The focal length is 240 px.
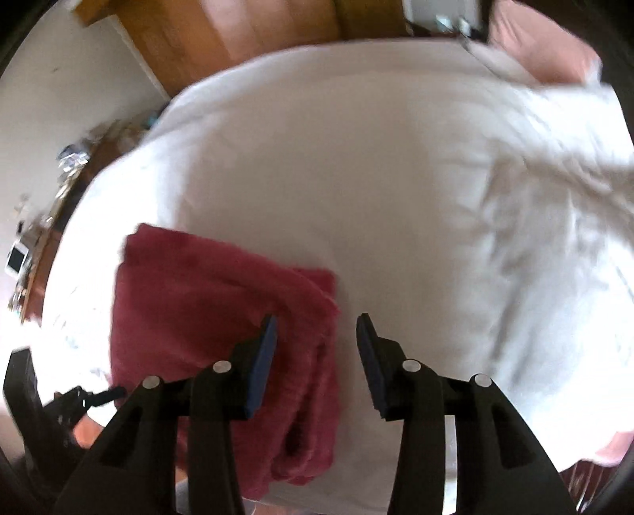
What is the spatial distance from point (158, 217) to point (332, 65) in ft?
2.257

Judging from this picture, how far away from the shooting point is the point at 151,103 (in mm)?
2369

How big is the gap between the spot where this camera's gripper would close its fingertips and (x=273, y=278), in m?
0.089

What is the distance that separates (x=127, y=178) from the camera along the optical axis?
500 mm

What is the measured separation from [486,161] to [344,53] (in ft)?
2.404

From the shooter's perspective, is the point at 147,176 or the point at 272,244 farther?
the point at 147,176

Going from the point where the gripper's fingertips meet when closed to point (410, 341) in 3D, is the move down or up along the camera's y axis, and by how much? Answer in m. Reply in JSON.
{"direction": "down", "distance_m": 0.047}

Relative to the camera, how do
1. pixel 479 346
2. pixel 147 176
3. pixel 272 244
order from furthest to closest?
pixel 147 176, pixel 272 244, pixel 479 346

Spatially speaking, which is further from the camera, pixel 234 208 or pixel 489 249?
pixel 234 208

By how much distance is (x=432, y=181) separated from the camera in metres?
0.292

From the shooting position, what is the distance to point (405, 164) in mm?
310

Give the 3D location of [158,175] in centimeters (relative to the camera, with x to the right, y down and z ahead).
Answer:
(-35.8, -19.7, 45.3)

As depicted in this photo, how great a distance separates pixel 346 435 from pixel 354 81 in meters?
0.727

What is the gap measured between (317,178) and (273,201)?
70mm

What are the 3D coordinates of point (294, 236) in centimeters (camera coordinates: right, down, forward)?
(-2.5, -3.1, 30.7)

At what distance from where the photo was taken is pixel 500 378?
0.184 metres

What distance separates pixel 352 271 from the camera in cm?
27.7

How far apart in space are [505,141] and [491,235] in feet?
0.650

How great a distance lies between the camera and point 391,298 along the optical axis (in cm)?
25.8

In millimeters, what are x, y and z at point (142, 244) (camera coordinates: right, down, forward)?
(-206, -20, 241)

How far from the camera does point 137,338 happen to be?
20.5cm

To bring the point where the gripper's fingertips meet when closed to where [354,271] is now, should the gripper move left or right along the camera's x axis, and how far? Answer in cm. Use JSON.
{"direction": "right", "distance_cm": 4.4}

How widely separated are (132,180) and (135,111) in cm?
309.6

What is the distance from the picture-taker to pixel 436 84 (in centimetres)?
35.3

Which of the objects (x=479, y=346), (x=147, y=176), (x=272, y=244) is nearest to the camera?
(x=479, y=346)

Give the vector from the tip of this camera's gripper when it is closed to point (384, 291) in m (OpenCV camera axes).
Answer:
(0.075, -0.004, 0.132)

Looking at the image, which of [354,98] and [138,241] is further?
[354,98]
